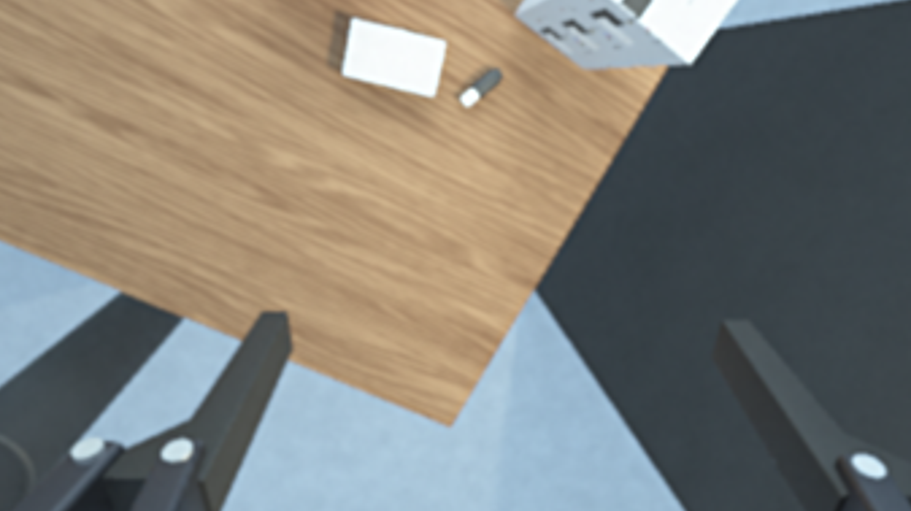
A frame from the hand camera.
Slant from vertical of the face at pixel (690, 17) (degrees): 90°
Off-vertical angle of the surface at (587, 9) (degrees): 0°
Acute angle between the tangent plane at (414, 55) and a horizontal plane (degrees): 0°
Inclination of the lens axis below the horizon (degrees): 72°
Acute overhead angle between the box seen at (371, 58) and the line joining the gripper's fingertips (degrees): 12°
